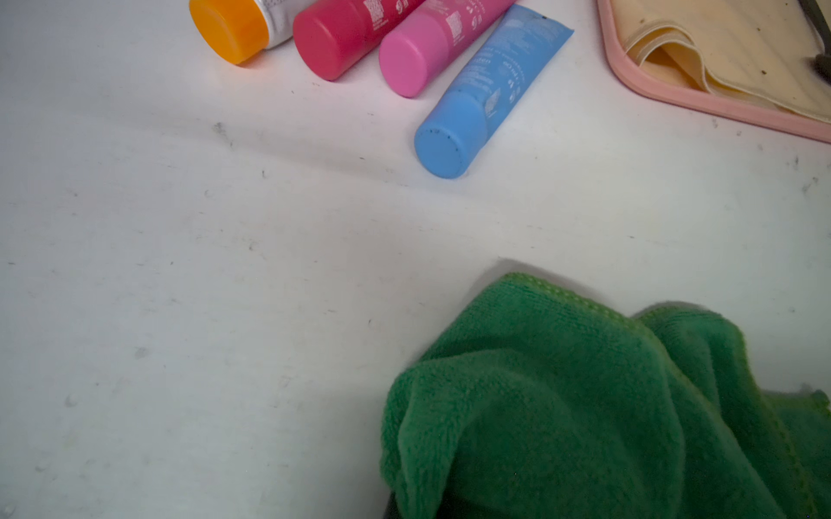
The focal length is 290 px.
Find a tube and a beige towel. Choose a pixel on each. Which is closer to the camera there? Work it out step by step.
Tube: at (526, 40), depth ≈ 16.3 cm
Beige towel: at (737, 49), depth ≈ 21.0 cm
Comparison: 16.3 < 21.0
Closer: tube
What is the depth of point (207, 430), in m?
0.095
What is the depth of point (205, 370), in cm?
10.1
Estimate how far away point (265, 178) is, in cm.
12.7
